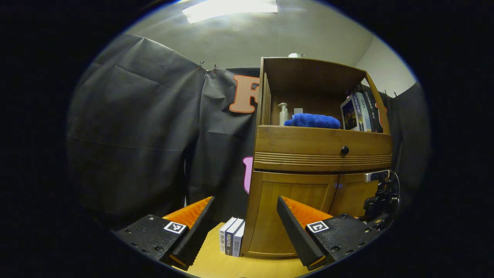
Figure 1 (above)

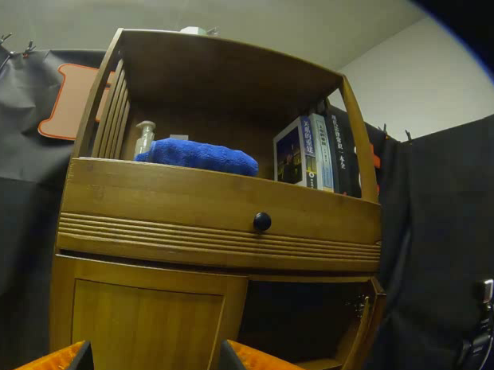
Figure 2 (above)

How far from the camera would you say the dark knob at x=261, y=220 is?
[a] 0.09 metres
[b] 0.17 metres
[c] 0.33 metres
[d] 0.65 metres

c

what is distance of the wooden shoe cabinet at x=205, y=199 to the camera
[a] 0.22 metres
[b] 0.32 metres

b

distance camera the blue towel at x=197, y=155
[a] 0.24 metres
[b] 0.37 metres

b

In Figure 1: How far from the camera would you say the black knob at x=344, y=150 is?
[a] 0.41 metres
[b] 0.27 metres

b

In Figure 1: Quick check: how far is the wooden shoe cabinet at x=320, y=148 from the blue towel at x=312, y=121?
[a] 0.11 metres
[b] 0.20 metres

a

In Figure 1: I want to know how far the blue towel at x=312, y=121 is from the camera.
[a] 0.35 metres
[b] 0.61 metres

a

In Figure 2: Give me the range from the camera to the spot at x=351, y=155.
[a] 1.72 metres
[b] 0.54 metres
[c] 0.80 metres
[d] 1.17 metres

b

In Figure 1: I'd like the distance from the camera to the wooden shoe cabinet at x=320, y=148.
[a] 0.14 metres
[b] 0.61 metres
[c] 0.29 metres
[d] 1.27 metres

c

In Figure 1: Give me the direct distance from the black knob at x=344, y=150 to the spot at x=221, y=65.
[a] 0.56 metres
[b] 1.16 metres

b

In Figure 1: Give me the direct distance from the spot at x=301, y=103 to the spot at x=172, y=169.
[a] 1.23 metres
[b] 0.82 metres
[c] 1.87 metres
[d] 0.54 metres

b

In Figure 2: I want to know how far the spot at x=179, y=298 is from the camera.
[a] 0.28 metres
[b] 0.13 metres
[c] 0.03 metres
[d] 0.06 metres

a

